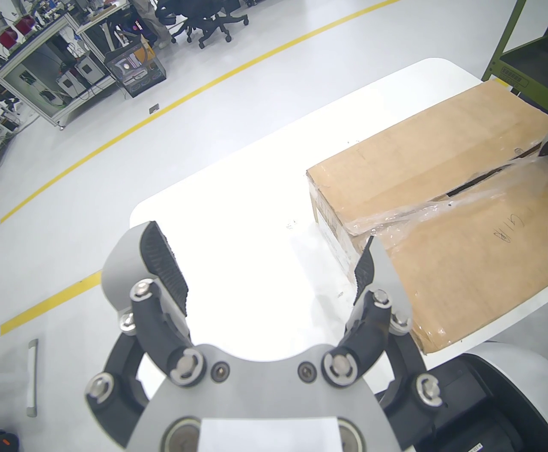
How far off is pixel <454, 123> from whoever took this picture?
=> 25.3 centimetres
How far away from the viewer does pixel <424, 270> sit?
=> 19.8 centimetres
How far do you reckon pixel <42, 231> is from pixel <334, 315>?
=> 258.0 centimetres
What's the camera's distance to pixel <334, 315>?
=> 34.9 centimetres
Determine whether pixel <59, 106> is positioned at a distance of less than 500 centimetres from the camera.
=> Yes
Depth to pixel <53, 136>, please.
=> 253.6 centimetres
